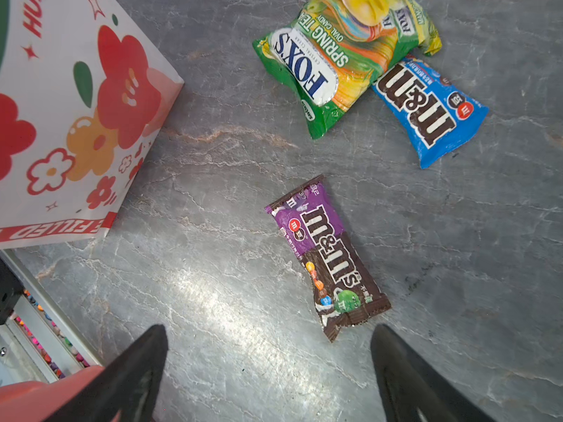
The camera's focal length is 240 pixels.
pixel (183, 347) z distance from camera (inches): 9.5
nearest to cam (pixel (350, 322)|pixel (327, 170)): pixel (350, 322)
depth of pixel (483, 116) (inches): 8.0
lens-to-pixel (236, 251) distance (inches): 9.7
